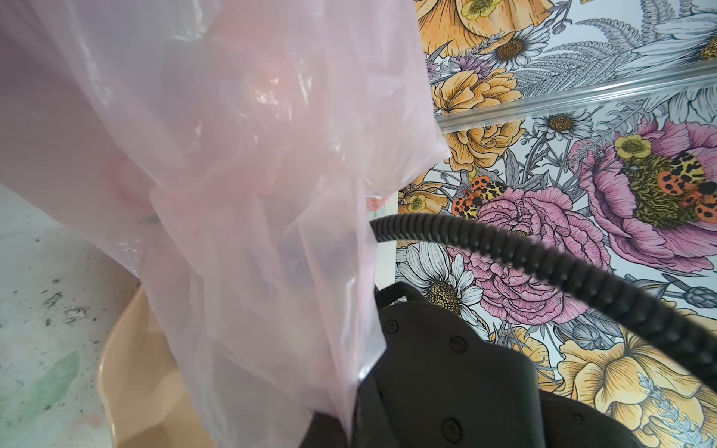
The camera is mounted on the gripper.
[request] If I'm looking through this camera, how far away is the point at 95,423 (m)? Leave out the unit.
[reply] 0.182
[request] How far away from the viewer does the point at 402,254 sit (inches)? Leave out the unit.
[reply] 32.6
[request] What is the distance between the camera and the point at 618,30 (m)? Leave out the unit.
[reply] 0.496
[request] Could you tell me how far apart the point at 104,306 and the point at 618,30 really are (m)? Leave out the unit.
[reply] 0.877
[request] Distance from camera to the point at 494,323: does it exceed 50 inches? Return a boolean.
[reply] False
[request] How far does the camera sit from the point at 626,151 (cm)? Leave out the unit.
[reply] 60.5
